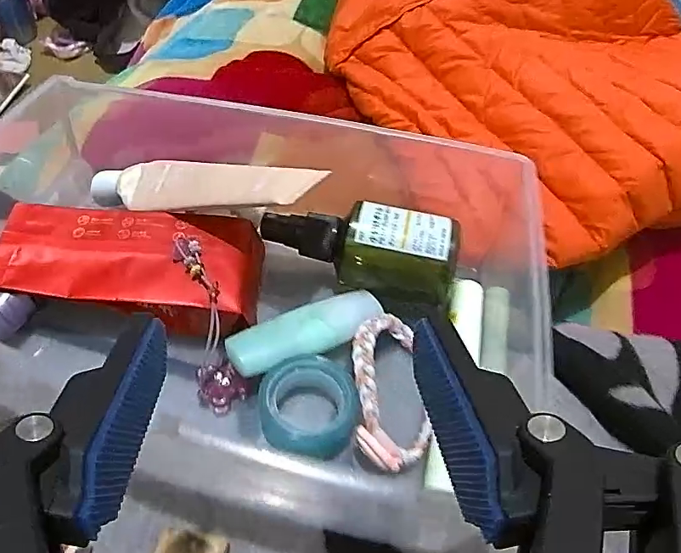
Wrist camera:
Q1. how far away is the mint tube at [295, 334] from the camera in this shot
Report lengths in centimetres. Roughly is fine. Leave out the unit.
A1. 22

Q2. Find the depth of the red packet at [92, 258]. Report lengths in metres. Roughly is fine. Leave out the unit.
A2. 0.22

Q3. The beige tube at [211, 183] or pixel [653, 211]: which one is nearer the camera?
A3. beige tube at [211, 183]

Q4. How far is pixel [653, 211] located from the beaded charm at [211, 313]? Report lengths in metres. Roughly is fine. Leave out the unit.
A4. 0.36

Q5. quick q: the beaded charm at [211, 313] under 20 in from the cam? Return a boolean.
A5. true

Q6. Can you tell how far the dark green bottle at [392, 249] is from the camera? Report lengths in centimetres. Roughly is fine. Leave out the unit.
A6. 23

